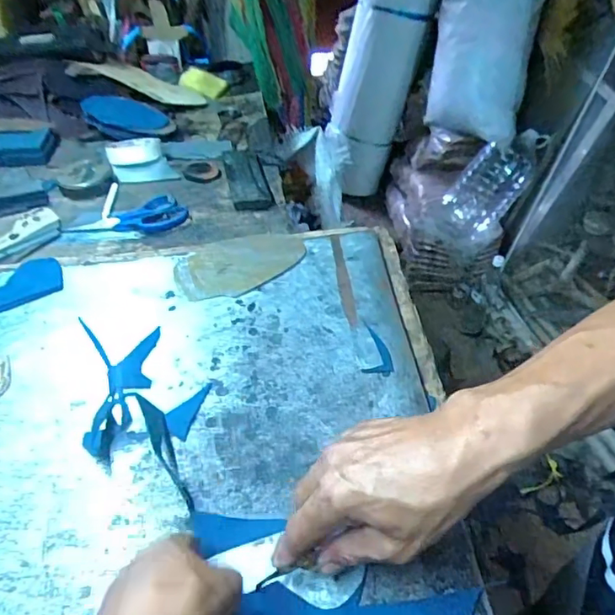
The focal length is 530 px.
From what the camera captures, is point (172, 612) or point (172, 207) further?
point (172, 207)

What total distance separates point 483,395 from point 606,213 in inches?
67.40

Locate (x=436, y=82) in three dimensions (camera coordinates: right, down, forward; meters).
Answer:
(0.459, -0.799, 1.893)

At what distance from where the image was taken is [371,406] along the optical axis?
0.46m

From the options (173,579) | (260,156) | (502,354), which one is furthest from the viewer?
(502,354)

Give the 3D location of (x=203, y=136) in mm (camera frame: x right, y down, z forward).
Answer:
(-181, -297, 928)

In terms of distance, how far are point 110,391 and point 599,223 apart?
1736 millimetres

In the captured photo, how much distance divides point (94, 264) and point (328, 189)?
658 mm

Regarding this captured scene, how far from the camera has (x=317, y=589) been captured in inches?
14.03

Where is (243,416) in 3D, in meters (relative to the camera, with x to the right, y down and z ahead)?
(-0.055, 0.094, 0.459)

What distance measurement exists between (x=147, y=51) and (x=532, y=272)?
1434 millimetres

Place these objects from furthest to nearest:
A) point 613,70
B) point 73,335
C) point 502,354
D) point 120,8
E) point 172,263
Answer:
point 502,354
point 613,70
point 120,8
point 172,263
point 73,335

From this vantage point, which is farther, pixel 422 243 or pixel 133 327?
pixel 422 243

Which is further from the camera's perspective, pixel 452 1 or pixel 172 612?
pixel 452 1

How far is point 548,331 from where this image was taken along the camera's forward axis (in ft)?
5.71

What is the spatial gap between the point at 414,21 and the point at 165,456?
81.07 inches

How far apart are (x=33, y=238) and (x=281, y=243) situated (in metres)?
0.33

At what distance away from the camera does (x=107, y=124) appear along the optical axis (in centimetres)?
92.2

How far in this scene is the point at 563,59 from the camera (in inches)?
73.93

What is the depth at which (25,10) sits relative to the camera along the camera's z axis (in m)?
1.14

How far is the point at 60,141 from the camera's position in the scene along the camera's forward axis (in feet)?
3.00

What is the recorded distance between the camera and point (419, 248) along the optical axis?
183.8cm

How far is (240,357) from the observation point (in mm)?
506
